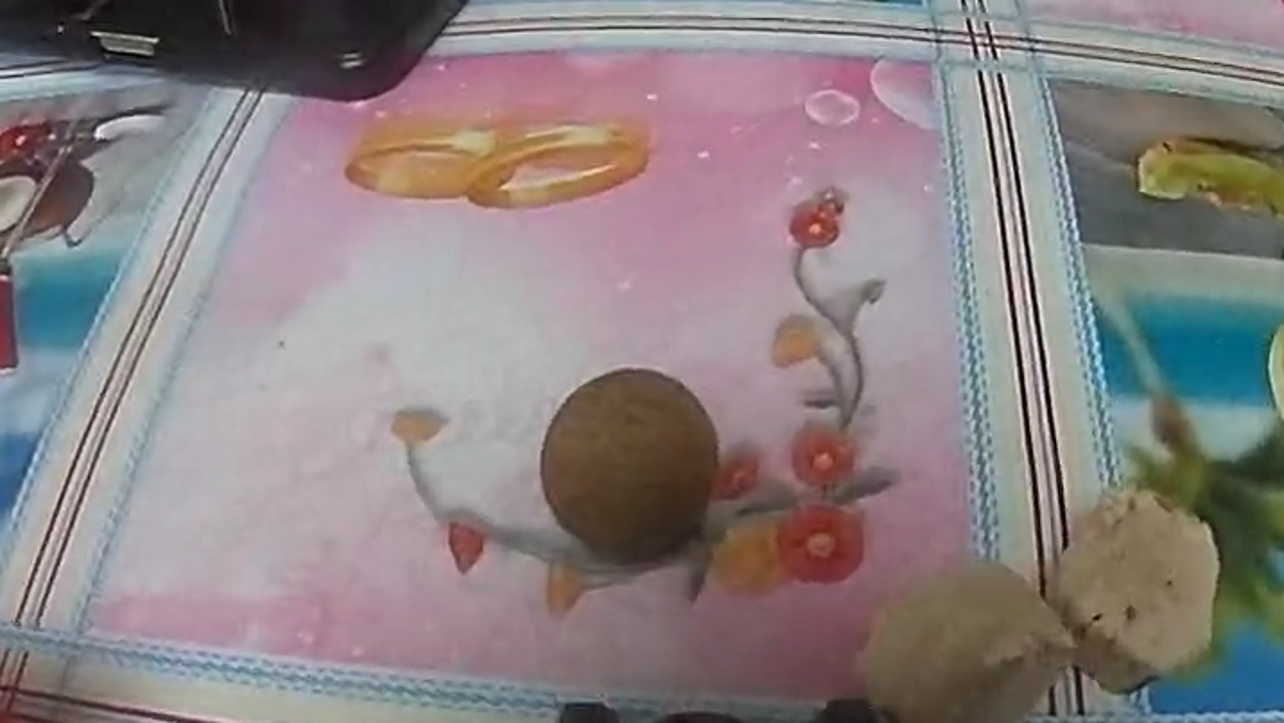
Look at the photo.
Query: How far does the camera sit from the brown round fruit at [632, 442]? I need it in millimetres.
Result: The camera is 133 mm from the brown round fruit at [632, 442].
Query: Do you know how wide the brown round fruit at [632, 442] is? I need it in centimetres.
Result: Around 2.2 cm across.
